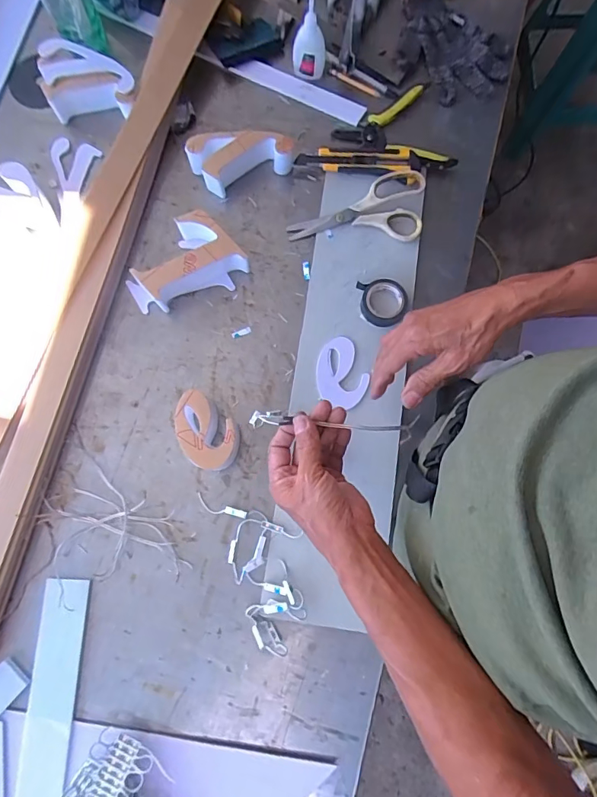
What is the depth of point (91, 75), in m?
0.59
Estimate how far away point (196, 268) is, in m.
0.55
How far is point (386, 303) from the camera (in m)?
0.56
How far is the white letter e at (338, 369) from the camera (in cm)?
56.2
